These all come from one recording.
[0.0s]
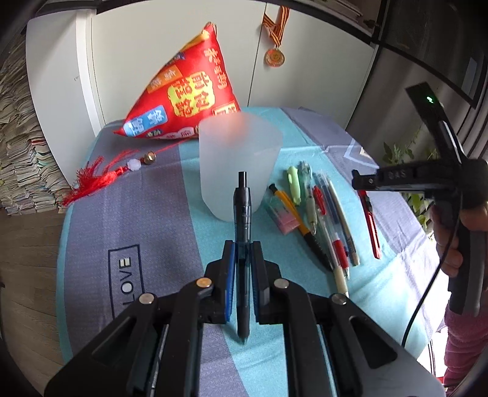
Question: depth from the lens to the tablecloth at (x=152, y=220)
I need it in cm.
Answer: roughly 19.1 cm

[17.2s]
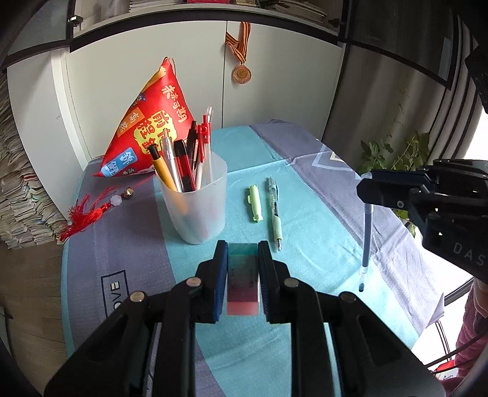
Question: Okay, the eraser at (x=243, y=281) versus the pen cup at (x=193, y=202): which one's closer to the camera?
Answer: the eraser

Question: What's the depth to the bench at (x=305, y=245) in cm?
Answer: roughly 23.8 cm

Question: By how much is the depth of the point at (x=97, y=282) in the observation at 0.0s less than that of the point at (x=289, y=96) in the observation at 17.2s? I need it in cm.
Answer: 53.2 cm

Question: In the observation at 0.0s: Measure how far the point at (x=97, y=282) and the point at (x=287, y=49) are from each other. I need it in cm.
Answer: roughly 72.6 cm

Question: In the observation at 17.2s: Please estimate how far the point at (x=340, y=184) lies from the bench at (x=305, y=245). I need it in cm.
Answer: roughly 17.0 cm

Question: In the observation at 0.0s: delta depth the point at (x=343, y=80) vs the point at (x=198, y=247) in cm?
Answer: roughly 40.9 cm

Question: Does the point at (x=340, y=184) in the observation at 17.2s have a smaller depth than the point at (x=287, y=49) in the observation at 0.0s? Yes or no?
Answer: yes

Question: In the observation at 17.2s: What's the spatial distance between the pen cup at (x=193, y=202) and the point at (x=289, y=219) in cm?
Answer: roughly 15.2 cm

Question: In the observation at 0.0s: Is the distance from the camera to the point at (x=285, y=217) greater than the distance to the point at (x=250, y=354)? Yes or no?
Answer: yes

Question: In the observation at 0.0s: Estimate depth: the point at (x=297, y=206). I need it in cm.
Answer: roughly 23.4 cm

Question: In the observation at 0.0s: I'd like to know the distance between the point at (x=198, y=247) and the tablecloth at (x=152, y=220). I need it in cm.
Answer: roughly 6.4 cm

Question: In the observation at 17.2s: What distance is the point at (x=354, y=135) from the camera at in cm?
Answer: roughly 74.7 cm

